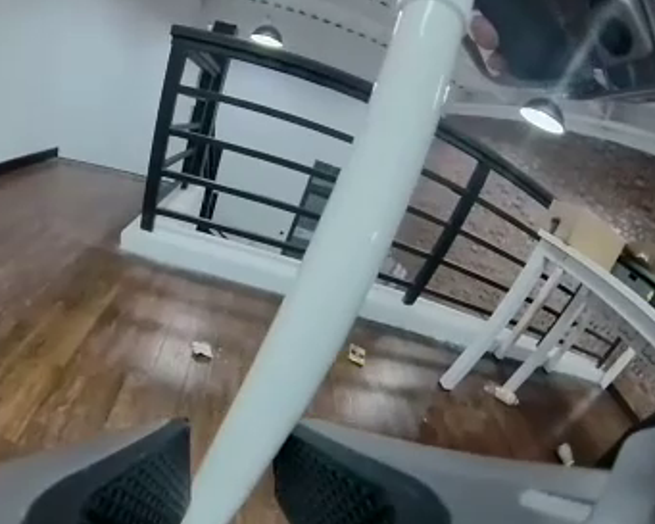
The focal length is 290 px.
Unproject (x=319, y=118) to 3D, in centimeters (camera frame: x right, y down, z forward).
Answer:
(-3.6, -296.0, 583.1)

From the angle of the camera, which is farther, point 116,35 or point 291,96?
point 291,96

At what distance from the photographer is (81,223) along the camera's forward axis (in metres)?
1.12

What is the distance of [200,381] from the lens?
748 mm

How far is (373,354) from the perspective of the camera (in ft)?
4.26

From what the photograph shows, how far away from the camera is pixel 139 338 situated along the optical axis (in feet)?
2.47

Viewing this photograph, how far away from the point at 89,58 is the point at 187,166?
1.61 metres

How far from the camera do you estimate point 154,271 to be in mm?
1084

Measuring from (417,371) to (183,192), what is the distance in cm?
180.0

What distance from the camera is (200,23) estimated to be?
441.1cm

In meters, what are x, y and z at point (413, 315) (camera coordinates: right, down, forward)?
(0.483, 0.289, 1.653)

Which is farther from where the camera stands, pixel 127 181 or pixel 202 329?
pixel 127 181

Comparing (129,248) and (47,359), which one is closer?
(47,359)

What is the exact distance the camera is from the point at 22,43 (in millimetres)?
934

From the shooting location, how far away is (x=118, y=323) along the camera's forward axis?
756mm

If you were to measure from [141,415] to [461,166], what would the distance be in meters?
6.68

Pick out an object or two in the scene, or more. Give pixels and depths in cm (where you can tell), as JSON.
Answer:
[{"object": "scraps", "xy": [204, 352], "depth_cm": 84.1}, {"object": "long white handle", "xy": [360, 183]}]

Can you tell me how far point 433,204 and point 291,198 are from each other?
310.4 cm
